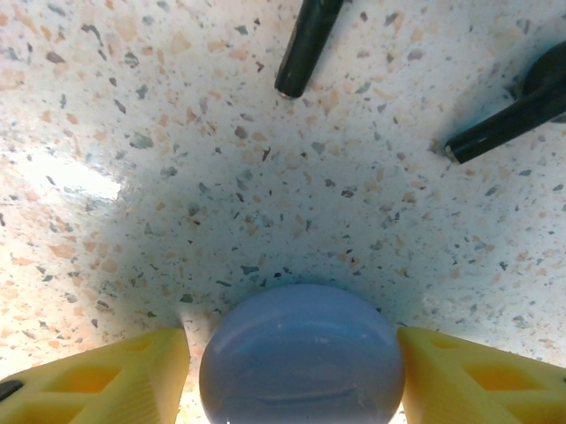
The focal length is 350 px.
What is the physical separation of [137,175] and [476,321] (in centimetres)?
9.4

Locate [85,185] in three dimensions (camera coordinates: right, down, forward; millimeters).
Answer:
(-42, -6, 73)

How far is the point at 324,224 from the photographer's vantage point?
0.080 m

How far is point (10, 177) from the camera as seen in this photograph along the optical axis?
0.071 meters

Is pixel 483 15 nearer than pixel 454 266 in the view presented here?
Yes

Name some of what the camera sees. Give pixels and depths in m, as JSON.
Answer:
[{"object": "lavender case", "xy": [301, 367], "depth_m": 0.074}]

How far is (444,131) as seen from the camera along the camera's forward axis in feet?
0.239

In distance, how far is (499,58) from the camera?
68 millimetres

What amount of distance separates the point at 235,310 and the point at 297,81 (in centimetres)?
5.2

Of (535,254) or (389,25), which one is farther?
(535,254)

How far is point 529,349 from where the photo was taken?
10.0 centimetres

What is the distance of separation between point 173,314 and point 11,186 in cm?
4.5

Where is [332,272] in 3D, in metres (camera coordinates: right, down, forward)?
(0.012, 0.014, 0.086)

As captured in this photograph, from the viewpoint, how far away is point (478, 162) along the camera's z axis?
0.076 meters

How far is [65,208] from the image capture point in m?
0.074

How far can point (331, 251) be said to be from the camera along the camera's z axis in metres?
0.083

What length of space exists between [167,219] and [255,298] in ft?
0.089
